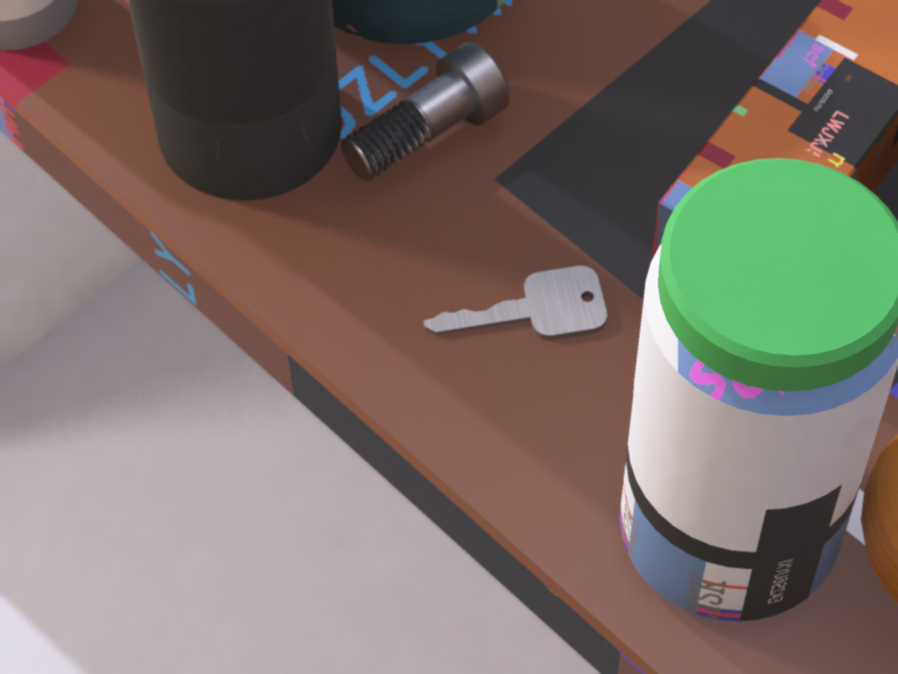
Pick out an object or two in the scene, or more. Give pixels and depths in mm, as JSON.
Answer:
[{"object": "key", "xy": [540, 306], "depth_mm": 674}, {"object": "jar", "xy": [759, 386], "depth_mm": 511}]

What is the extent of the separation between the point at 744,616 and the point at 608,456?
0.218 ft

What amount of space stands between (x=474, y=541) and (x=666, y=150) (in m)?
0.15

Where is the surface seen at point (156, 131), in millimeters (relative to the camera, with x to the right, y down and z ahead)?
(-93, -65, 701)

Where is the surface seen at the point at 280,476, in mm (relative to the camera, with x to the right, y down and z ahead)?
(-109, 90, 1422)

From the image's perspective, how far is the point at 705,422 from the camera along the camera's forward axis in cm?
53.0

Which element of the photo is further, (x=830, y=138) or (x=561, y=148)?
(x=561, y=148)

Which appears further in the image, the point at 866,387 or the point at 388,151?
the point at 388,151

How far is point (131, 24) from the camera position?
73.8 cm

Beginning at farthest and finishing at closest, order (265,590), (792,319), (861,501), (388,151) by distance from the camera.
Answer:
(265,590)
(388,151)
(861,501)
(792,319)

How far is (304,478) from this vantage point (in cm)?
142.1

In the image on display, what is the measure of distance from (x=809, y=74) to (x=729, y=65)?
2.12 inches

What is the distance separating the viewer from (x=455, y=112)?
2.289ft

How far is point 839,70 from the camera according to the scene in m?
0.68

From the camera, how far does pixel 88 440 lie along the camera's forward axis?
1.44m

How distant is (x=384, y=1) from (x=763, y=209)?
0.724 feet

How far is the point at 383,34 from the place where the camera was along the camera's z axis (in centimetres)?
72.1

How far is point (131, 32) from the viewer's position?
0.74m
